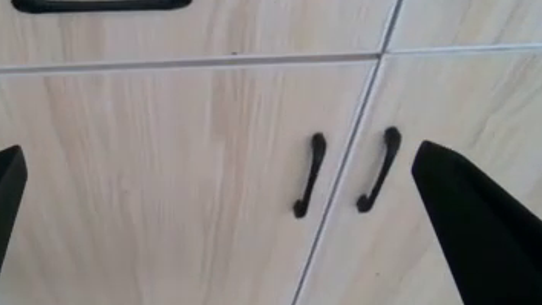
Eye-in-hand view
<question>How far from the camera would you say pixel (x=349, y=241) is? Answer in centimeters. Number only.</question>
<answer>70.4</answer>
<question>How far from the camera would you say the black drawer handle seen at (x=100, y=6) is? Answer in centimeters. Number only.</question>
<answer>34.2</answer>
<question>How far from the camera would you say pixel (x=39, y=264) is? Answer in centimeters. Number only.</question>
<answer>63.3</answer>
<question>How far from the camera would you say pixel (x=11, y=190) is? Answer in centimeters. Number only.</question>
<answer>10.9</answer>
<question>How far from the camera would you say pixel (x=218, y=94) is? Answer in centimeters. Number only.</question>
<answer>44.6</answer>
<question>How far from the camera would you say pixel (x=84, y=23) is? Answer in centimeters. Number only.</question>
<answer>36.3</answer>
<question>How long would a straight line from the black drawer handle seen at (x=100, y=6) to pixel (x=39, y=264) be? Answer in centimeters. Number only.</question>
<answer>42.8</answer>
